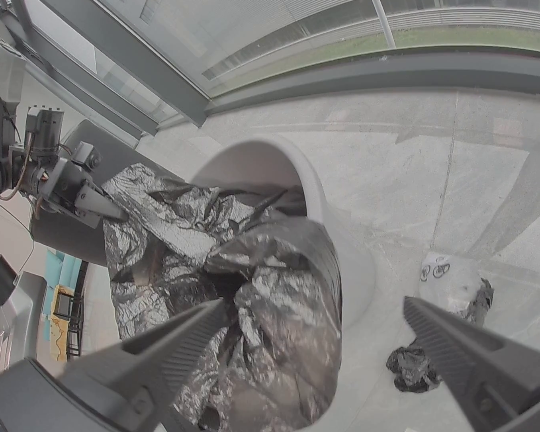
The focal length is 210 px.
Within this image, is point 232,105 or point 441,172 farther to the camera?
point 232,105

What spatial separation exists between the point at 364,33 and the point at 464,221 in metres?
0.481

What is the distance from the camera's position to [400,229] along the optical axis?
287mm

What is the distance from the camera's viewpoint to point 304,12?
14.56 inches

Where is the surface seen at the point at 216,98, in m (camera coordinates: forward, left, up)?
(0.977, 0.298, 0.602)

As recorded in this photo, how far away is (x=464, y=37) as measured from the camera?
0.670 feet

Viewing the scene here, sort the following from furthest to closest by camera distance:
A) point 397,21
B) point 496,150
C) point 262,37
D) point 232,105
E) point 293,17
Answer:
point 232,105 > point 262,37 > point 293,17 > point 397,21 > point 496,150

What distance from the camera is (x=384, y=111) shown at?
0.369m

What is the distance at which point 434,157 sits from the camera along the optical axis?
0.906 ft

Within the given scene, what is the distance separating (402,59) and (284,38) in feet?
1.162

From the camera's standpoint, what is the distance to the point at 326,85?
1.590ft

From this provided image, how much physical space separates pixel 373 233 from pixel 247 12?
684mm

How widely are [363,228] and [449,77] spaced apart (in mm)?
368

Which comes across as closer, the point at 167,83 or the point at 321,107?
the point at 321,107

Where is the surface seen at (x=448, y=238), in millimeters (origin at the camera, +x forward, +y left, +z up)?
(232, -259, -40)

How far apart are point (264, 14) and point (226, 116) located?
0.503m

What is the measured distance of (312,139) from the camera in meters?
0.481

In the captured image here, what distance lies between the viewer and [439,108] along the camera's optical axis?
285 millimetres

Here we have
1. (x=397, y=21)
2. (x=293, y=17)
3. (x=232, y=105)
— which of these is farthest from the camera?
(x=232, y=105)

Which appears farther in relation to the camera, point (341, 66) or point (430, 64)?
point (341, 66)

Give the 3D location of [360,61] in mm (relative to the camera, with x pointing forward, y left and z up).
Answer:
(409, -222, 401)

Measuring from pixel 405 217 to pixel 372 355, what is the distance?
223 millimetres

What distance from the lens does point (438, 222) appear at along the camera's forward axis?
248mm
